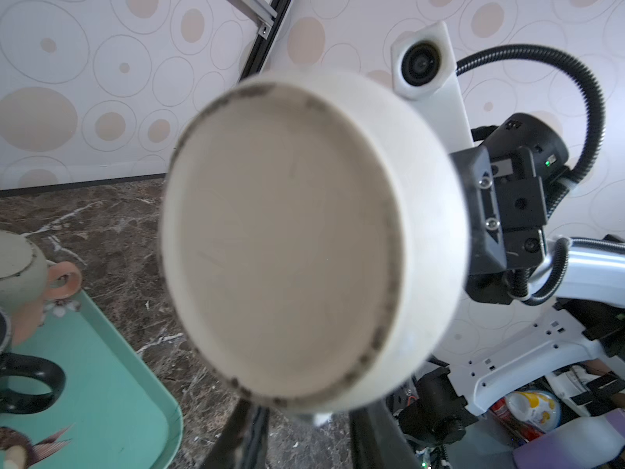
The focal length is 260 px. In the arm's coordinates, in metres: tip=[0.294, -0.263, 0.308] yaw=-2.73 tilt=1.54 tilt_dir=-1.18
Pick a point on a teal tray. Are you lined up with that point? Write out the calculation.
Teal tray: at (118, 411)
Spot straight below the gripper: below the picture
Error right in the picture ~ -0.070 m
Error up in the picture ~ 0.112 m
Picture right, in the arm's axes = (cos(yaw), sin(yaw)) = (cos(-2.73), sin(-2.73)) = (-0.916, -0.400)
Picture up, in the arm's axes = (-sin(yaw), cos(yaw)) = (0.400, -0.916)
Move = error right * picture right + error up * picture up = -0.070 * (-0.916, -0.400) + 0.112 * (0.400, -0.916) = (0.109, -0.075) m
Goal = tip + move = (0.294, -0.263) + (0.109, -0.075) = (0.403, -0.338) m
Length of the move = sqrt(0.109**2 + (-0.075)**2) = 0.132 m
Lined up (within 0.02 m)? 0.132 >= 0.02, so no
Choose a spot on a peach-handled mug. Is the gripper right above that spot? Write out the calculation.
Peach-handled mug: at (8, 274)
Spot straight below the gripper: below the picture
Error right in the picture ~ -0.208 m
Error up in the picture ~ 0.144 m
Picture right, in the arm's axes = (cos(yaw), sin(yaw)) = (cos(-2.73), sin(-2.73)) = (-0.916, -0.400)
Picture up, in the arm's axes = (-sin(yaw), cos(yaw)) = (0.400, -0.916)
Move = error right * picture right + error up * picture up = -0.208 * (-0.916, -0.400) + 0.144 * (0.400, -0.916) = (0.248, -0.049) m
Goal = tip + move = (0.294, -0.263) + (0.248, -0.049) = (0.542, -0.312) m
Length of the move = sqrt(0.248**2 + (-0.049)**2) = 0.253 m
Lined up (within 0.02 m)? 0.253 >= 0.02, so no
